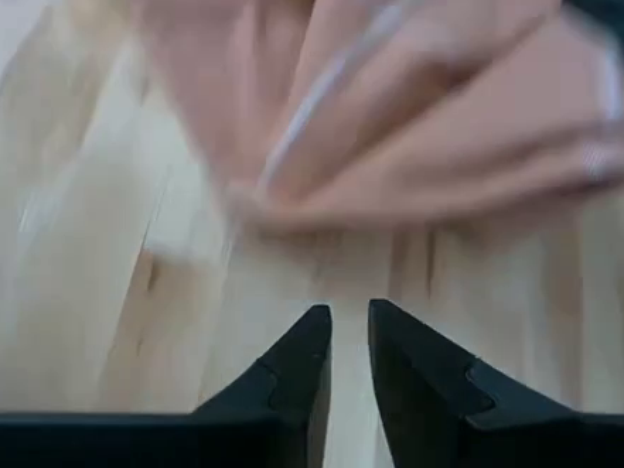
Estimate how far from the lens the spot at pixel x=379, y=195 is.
0.236 meters.

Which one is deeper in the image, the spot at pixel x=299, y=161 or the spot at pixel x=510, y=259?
The spot at pixel x=510, y=259.

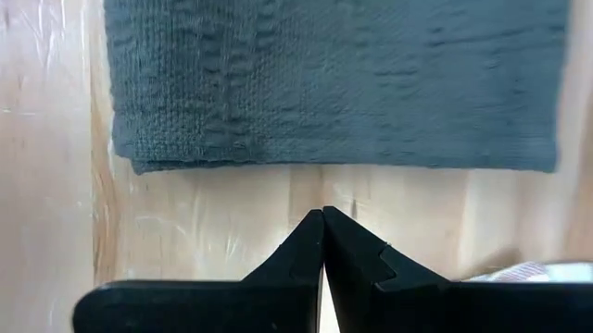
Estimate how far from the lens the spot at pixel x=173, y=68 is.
0.114 meters.

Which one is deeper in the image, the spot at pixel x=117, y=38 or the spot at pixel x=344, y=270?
The spot at pixel x=117, y=38.

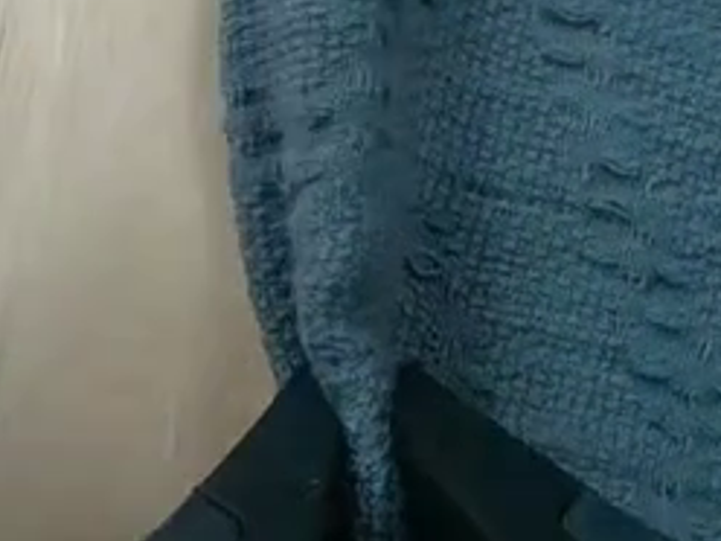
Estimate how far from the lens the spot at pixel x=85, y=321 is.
0.104 meters.

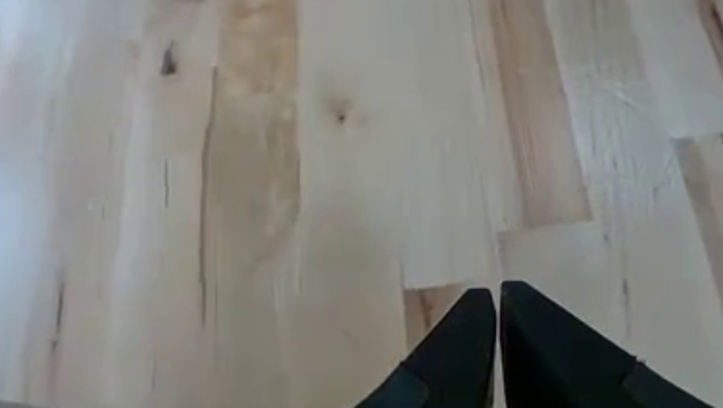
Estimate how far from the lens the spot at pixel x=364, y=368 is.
0.259 meters.

